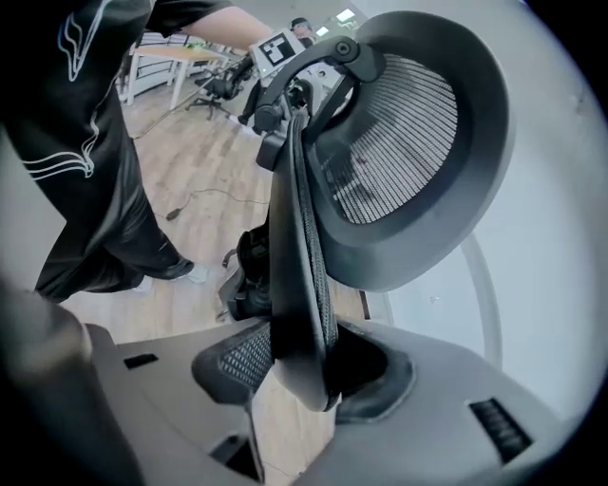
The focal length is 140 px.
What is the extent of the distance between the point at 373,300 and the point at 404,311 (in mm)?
386

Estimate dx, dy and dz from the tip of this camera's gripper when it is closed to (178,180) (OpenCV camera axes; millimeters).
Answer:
(-1036, -575, 794)

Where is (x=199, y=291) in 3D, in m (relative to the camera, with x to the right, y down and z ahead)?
(-0.656, 0.304, 0.761)

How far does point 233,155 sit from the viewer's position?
1359mm

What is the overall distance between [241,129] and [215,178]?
1.155m

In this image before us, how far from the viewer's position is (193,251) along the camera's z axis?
0.827m

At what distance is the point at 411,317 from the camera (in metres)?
1.162

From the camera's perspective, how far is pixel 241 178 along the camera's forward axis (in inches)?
51.52

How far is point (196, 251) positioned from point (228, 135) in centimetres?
156.2

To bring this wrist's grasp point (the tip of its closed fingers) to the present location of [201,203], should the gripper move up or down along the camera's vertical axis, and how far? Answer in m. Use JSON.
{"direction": "up", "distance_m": 0.373}

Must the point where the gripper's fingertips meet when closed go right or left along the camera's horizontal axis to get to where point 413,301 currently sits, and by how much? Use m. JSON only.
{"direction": "right", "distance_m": 1.117}

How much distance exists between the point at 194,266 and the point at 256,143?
175.7 centimetres

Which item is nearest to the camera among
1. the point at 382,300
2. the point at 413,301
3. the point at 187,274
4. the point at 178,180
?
the point at 187,274

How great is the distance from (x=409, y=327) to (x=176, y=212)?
2.314 metres

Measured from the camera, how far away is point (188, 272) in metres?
0.756

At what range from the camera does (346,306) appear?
158.6 cm

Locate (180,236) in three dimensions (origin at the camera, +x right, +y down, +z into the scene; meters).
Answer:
(-0.843, -0.048, 0.802)

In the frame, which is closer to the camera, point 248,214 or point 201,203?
point 201,203

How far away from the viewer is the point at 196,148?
1096 mm

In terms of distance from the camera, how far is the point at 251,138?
1.667 metres

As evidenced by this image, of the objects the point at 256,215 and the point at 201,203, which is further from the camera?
the point at 256,215

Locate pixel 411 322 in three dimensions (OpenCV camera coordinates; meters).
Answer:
(1.096, 0.802, 1.150)

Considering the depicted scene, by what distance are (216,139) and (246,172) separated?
0.622 metres

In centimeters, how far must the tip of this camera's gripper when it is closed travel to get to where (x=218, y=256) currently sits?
101.2

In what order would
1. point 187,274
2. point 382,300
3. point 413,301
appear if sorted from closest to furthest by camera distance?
point 187,274, point 413,301, point 382,300

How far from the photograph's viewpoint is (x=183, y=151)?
1.003 m

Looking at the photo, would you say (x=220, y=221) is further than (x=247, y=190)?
No
